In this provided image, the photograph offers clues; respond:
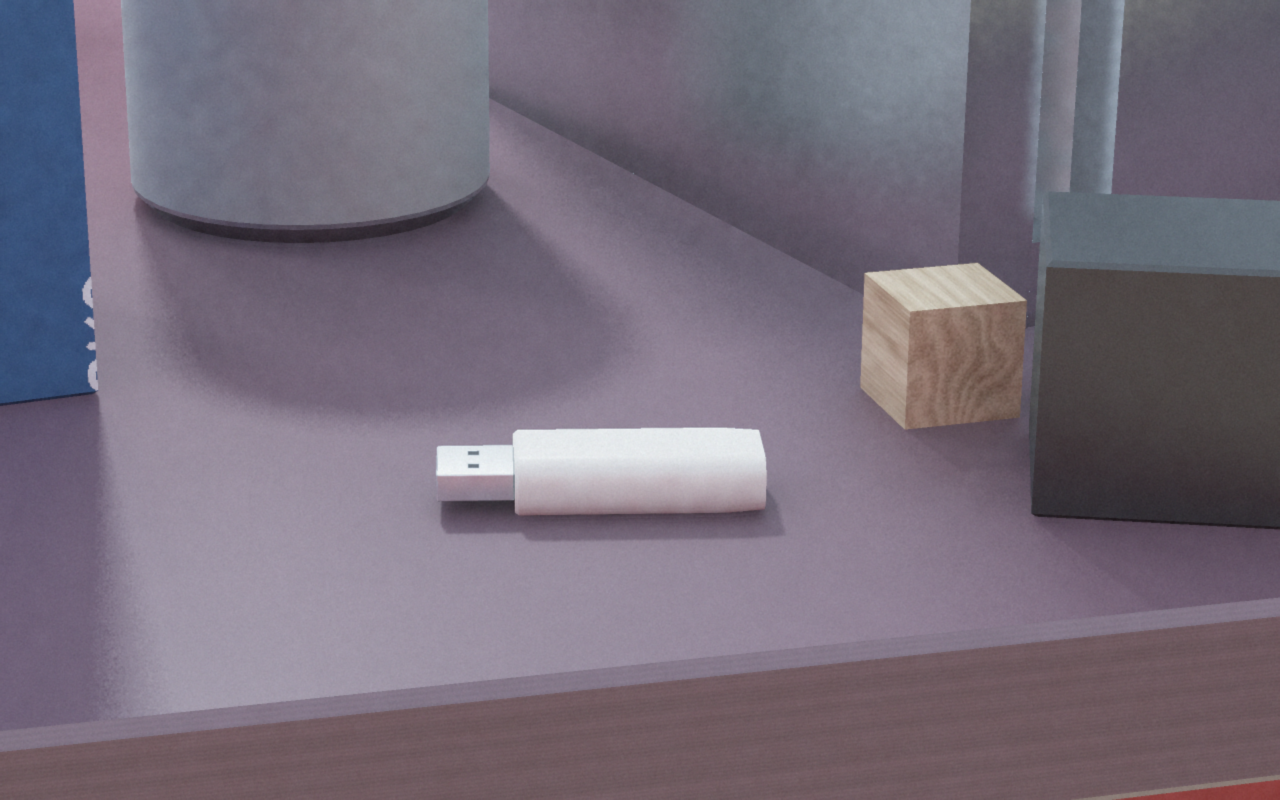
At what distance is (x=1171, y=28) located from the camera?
0.50 m

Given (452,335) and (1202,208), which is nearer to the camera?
(1202,208)

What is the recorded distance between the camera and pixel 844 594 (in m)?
0.41

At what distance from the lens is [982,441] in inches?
18.49

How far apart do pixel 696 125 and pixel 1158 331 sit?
17.9 cm

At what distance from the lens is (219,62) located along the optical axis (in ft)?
1.81

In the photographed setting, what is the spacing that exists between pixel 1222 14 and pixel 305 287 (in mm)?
176

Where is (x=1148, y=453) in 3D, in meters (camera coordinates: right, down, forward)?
(0.077, 0.008, 0.434)

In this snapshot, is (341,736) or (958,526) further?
(958,526)

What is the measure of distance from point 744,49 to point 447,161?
6.3 centimetres

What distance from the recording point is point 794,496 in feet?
1.47

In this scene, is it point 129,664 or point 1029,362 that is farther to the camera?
point 1029,362

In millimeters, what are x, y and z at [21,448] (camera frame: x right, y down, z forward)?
(-100, 8, 463)

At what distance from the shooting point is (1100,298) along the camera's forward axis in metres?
0.43

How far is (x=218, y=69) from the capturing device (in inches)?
21.75

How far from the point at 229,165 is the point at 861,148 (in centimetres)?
12.4

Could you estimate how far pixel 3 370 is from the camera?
1.570 feet
